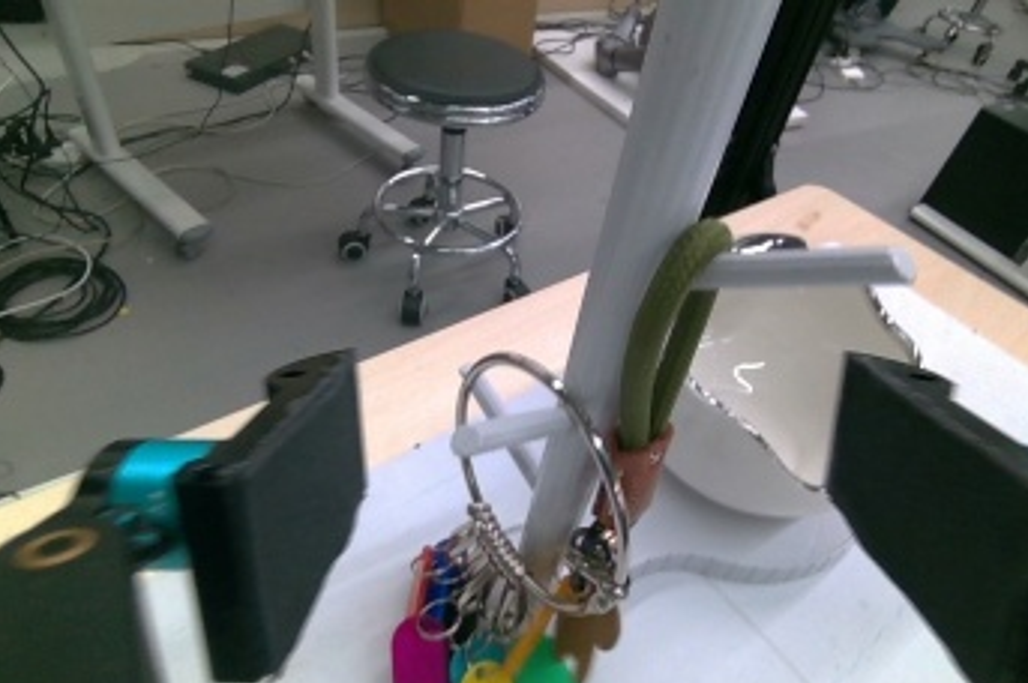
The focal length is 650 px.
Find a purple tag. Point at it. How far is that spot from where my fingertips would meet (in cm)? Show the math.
Where the fingertips would meet: at (589, 402), depth ≈ 11.4 cm
Purple tag: at (421, 654), depth ≈ 24.2 cm
Forward = object depth - fingertip depth = 24.2 - 11.4 = 12.8 cm
Right of the fingertips ≈ -5.2 cm
Down from the fingertips ≈ 10.3 cm
Distance = √(forward² + right² + down²) = √(12.8² + (-5.2)² + 10.3²) = 17.2 cm
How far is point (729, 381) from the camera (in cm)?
35.4
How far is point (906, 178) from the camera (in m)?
2.142
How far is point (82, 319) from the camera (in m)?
1.190
